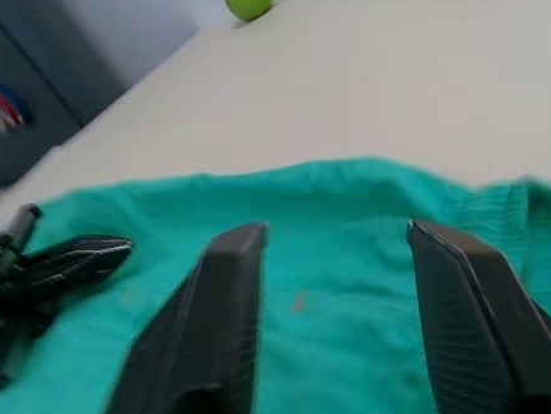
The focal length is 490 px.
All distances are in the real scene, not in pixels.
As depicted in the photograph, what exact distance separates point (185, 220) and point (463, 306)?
9.87 inches

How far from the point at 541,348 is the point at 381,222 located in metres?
0.156

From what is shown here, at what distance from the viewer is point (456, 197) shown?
0.652 feet

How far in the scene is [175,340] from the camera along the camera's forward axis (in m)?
0.065

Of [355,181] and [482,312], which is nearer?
[482,312]

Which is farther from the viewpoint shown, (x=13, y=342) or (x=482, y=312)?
(x=13, y=342)

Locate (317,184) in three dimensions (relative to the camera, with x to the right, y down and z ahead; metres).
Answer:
(0.020, -0.011, 0.228)

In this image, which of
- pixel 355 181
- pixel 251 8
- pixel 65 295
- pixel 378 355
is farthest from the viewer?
pixel 251 8

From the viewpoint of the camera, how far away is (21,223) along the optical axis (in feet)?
1.051

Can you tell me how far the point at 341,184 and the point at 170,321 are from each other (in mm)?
163

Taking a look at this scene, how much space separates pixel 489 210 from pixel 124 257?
21.0 centimetres

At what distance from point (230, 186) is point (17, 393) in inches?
6.09

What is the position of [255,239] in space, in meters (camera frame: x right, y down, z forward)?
(-0.003, 0.006, 0.090)

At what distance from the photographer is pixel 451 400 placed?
71mm

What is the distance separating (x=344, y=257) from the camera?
212 mm

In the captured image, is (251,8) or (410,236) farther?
(251,8)

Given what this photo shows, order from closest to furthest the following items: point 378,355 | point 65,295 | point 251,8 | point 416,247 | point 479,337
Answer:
point 479,337
point 416,247
point 378,355
point 65,295
point 251,8

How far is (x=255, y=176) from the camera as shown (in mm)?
260

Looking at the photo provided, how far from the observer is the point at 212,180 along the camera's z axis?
0.284m

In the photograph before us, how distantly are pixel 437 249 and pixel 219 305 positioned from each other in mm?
37

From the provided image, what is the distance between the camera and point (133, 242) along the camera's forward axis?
0.993 ft

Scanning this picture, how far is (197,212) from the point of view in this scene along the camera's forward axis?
0.970 feet

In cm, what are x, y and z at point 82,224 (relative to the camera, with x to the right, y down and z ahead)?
(-12.9, 1.2, 33.6)
